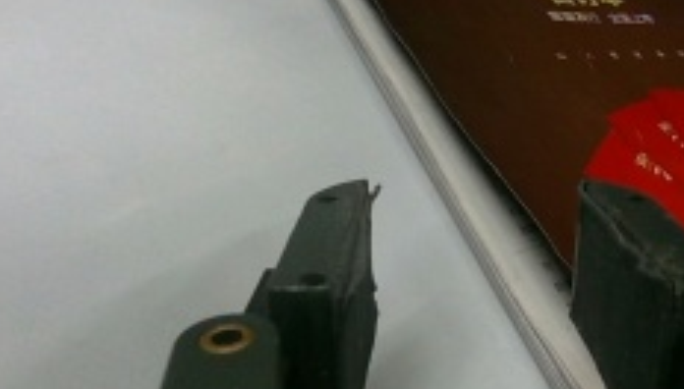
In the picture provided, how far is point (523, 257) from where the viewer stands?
0.504 feet

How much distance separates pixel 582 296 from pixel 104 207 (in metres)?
0.100

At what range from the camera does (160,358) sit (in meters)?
0.123

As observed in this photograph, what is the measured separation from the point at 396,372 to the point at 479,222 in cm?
4.5

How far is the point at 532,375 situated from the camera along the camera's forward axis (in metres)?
0.136

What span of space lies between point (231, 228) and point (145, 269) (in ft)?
0.066

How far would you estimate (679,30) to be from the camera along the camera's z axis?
0.817 ft

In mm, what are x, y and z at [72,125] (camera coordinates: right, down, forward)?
(-61, -16, 156)

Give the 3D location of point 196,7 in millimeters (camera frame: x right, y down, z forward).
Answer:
(-43, -56, 198)

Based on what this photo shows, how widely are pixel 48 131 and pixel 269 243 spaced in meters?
0.057

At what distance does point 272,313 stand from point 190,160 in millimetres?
90

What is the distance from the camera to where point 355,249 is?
0.283 feet

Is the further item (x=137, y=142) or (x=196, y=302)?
(x=137, y=142)

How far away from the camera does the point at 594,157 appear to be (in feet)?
0.591

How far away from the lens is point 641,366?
0.242 ft

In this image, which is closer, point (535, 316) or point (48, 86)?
point (535, 316)

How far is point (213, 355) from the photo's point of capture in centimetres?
6.9

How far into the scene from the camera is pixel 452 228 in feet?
0.526

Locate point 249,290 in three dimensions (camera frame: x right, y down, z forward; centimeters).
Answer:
(-1.9, 2.0, 13.7)

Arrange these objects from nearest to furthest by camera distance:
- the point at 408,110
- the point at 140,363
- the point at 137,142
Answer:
the point at 140,363
the point at 137,142
the point at 408,110

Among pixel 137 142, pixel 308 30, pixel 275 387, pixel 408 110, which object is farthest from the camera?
pixel 308 30

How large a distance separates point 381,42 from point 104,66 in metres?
0.080

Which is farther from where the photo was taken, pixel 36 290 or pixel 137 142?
pixel 137 142
